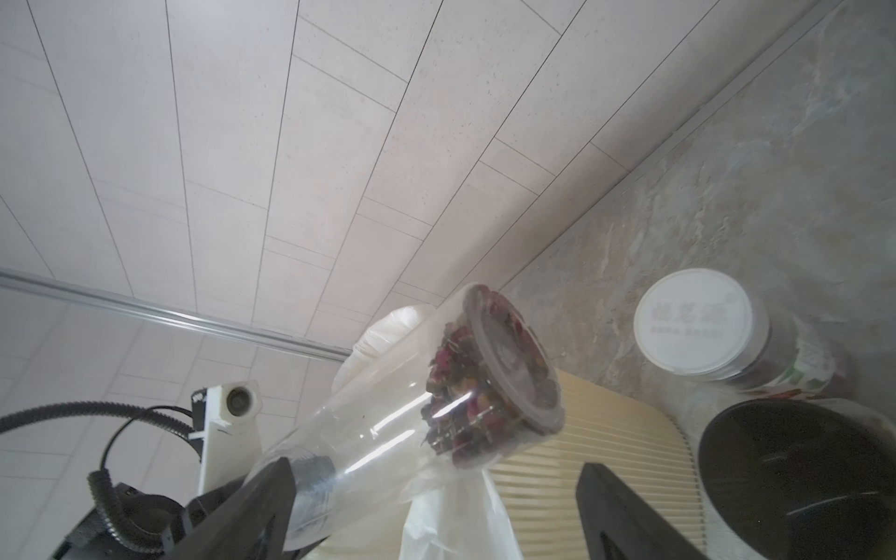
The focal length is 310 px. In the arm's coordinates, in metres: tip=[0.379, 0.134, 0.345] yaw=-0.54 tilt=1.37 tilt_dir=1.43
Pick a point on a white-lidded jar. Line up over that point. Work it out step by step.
White-lidded jar: pixel (693, 325)
Where the gripper would land: (810, 522)
Offset right in the image ≈ 0.024 m (measured parallel to the ground, though from here the point appears left of the landing spot)
Offset up in the image ≈ 0.089 m
Image right, in the arm's axes = (cos(yaw), sin(yaw)) = (cos(-0.54), sin(-0.54)) = (0.858, -0.514)
Image up, in the arm's axes = (-sin(yaw), cos(yaw)) = (0.514, 0.858)
Move = offset right × image right + offset up × image up = 0.024 × (0.858, -0.514) + 0.089 × (0.514, 0.858) = (0.066, 0.064) m
Goal = tip + move = (0.379, 0.134) + (0.066, 0.064) = (0.445, 0.198) m
Distance to move = √(0.066² + 0.064²) = 0.092 m
Lined up to begin with (within 0.02 m)? 0.092 ≥ 0.02, so no
